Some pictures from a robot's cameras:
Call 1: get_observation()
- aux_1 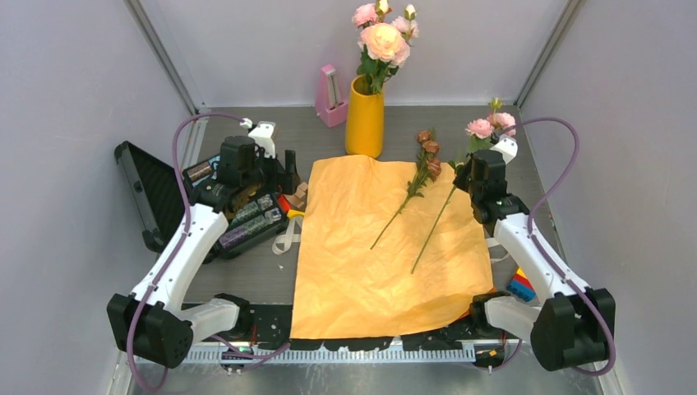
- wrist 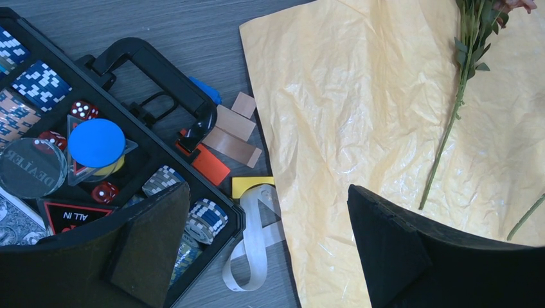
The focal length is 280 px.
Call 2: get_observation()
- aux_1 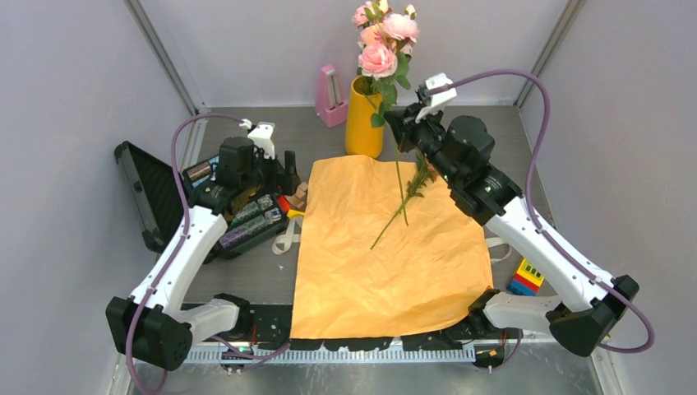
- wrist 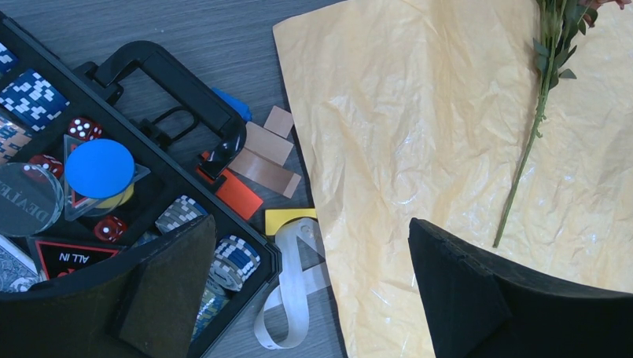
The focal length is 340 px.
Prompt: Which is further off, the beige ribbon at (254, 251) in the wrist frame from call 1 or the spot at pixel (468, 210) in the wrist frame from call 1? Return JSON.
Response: {"answer": "spot at pixel (468, 210) in the wrist frame from call 1"}

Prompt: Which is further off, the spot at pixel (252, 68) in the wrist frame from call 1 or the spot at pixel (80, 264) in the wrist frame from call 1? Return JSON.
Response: {"answer": "spot at pixel (252, 68) in the wrist frame from call 1"}

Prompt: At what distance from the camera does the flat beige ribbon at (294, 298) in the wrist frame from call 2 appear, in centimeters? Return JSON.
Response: {"answer_cm": 33.5}

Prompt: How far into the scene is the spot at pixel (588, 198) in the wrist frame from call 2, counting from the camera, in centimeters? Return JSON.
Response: {"answer_cm": 40.5}

